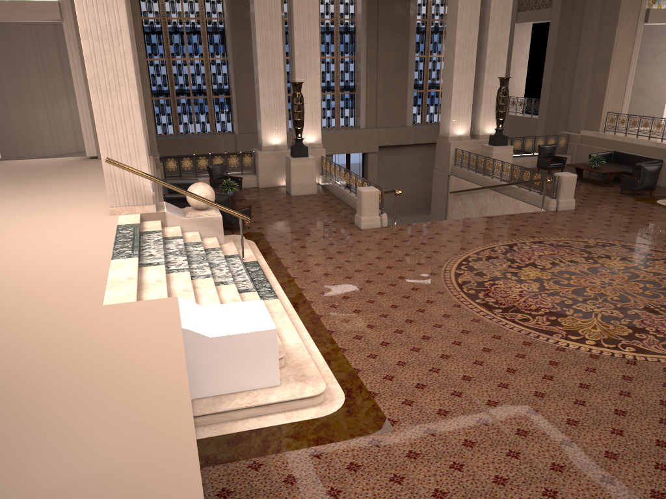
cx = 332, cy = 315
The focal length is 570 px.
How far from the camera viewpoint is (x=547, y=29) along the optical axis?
976 inches

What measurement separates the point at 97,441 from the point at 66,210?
285 inches

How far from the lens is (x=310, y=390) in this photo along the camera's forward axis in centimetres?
597

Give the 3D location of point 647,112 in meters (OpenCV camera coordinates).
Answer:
(12.63, -8.17, 23.02)

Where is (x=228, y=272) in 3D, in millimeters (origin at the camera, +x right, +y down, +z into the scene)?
(-1536, -628, 8432)

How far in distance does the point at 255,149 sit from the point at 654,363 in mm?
12564

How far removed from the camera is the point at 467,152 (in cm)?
1762

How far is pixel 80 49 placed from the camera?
45.8 ft

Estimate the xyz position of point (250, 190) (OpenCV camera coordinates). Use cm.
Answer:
(-229, -349, 1596)

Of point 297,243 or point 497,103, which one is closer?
point 297,243

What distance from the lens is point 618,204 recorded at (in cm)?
1392

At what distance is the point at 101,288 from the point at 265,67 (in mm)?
10896

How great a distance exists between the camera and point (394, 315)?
8056mm

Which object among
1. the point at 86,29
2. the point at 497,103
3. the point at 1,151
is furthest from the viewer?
the point at 1,151

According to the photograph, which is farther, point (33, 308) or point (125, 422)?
point (33, 308)

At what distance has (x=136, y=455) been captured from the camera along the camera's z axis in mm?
3715

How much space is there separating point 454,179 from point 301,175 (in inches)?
203

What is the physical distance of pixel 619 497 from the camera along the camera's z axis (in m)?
4.68

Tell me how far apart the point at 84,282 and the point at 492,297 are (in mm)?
5652

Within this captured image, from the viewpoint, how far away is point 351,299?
859 centimetres

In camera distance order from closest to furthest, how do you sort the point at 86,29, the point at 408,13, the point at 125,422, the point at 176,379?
the point at 125,422 → the point at 176,379 → the point at 86,29 → the point at 408,13

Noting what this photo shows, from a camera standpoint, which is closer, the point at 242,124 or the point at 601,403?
the point at 601,403

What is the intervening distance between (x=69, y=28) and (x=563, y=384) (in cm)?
1390
